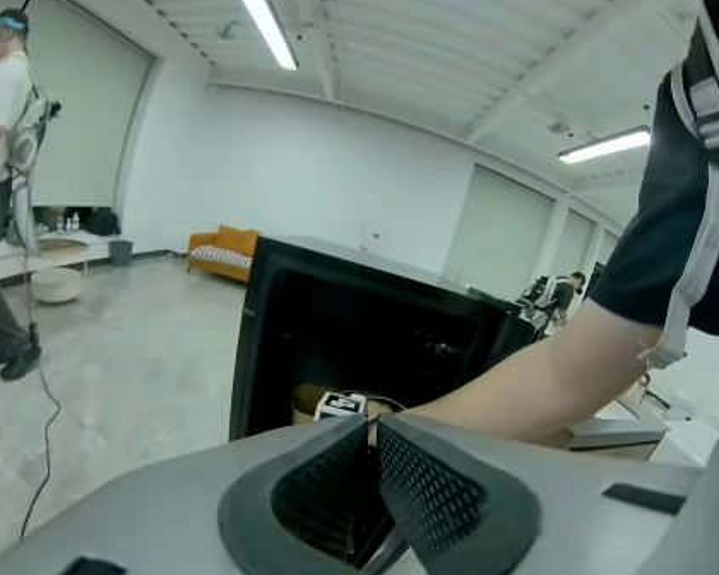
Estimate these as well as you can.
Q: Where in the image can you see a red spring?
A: can't see any red spring
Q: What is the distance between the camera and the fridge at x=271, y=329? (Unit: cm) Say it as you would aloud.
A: forty centimetres
